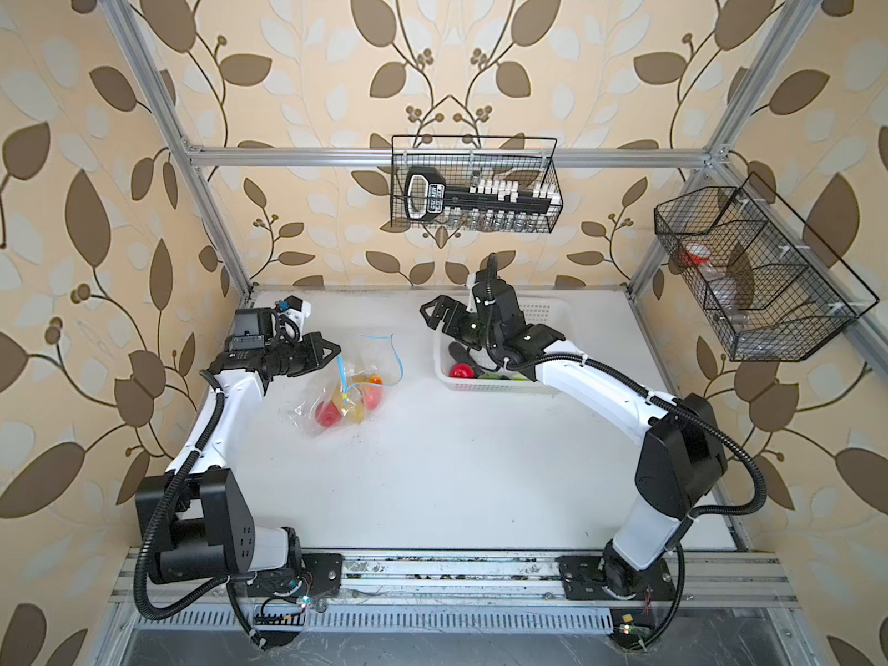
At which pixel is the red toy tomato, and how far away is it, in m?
(462, 371), 0.966 m
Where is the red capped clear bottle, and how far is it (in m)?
(696, 255), 0.821 m
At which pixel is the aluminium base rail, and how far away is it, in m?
(739, 591), 0.742 m
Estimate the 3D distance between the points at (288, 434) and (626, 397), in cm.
69.5
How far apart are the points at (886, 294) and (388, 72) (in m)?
0.896
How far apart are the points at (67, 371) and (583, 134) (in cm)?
107.8
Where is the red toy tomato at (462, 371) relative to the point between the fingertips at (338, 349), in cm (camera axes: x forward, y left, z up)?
12.9, -26.7, -5.7
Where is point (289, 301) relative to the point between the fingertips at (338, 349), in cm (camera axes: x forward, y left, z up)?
-6.7, 8.0, 9.3
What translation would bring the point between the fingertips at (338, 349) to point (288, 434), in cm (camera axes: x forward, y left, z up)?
7.6, 12.6, -19.3
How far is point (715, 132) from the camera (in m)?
0.896
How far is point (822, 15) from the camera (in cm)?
70.0
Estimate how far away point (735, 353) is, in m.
0.675
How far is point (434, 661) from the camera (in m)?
0.674
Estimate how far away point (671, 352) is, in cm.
112.2
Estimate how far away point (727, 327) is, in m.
0.652
